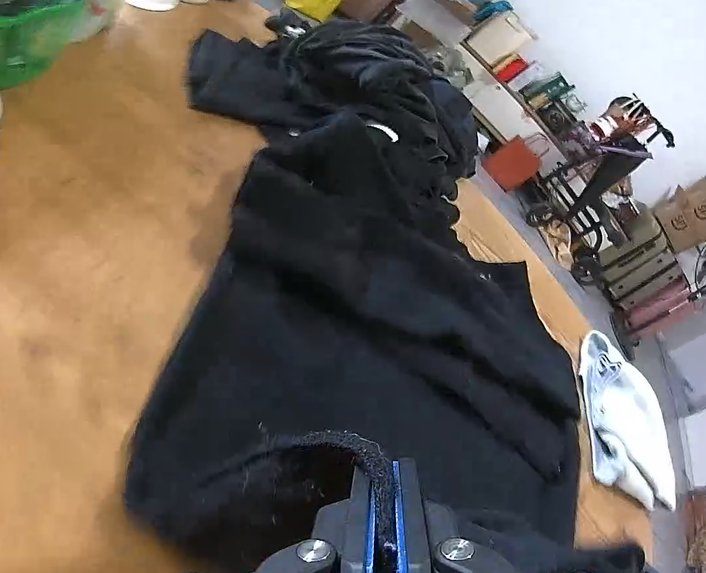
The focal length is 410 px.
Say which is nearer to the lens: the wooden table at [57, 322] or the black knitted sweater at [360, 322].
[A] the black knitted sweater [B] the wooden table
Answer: [B] the wooden table
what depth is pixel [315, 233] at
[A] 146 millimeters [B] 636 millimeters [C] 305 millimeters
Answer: [C] 305 millimeters
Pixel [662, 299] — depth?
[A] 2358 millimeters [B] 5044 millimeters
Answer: [A] 2358 millimeters
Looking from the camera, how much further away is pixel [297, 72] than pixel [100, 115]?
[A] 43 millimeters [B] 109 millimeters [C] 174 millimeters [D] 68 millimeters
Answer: [B] 109 millimeters
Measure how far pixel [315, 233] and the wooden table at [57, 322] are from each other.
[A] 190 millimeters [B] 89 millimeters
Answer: [A] 190 millimeters
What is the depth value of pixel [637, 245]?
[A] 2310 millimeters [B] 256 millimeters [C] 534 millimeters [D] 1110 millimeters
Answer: [A] 2310 millimeters
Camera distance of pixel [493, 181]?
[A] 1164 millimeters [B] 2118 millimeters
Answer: [B] 2118 millimeters
